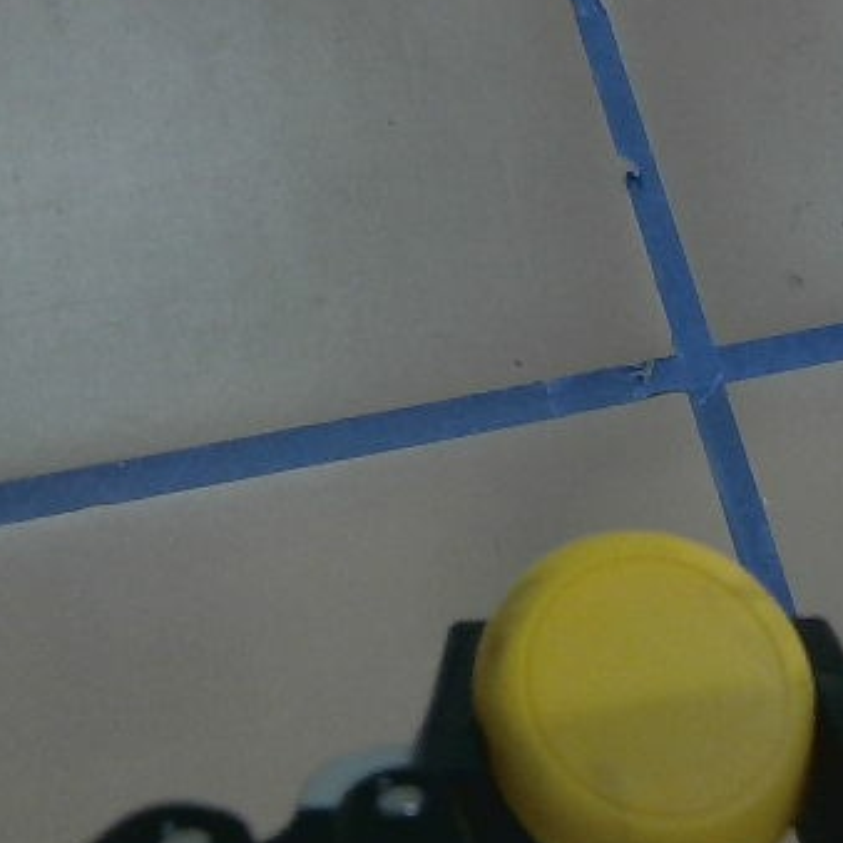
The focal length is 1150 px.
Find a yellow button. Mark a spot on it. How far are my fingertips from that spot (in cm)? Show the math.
Where the fingertips would meet: pixel (638, 703), depth ≈ 16.0 cm
Yellow button: pixel (642, 675), depth ≈ 13.2 cm
Ahead = object depth − fingertip depth = 13.2 − 16.0 = -2.8 cm
Right of the fingertips ≈ -0.1 cm
Down from the fingertips ≈ -1.3 cm
Distance = √(ahead² + right² + down²) = √((-2.8)² + (-0.1)² + (-1.3)²) = 3.1 cm
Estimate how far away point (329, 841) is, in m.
0.11
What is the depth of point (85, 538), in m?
0.27
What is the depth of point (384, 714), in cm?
25.6
